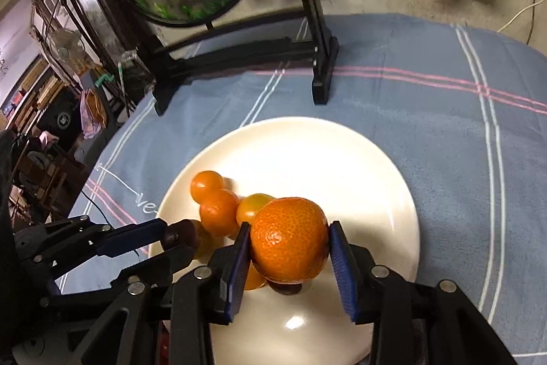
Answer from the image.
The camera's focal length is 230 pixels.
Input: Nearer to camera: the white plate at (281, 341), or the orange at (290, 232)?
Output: That's the orange.
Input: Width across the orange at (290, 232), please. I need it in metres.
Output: It measures about 0.04 m.
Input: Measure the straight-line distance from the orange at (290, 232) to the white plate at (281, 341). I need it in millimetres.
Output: 125 mm
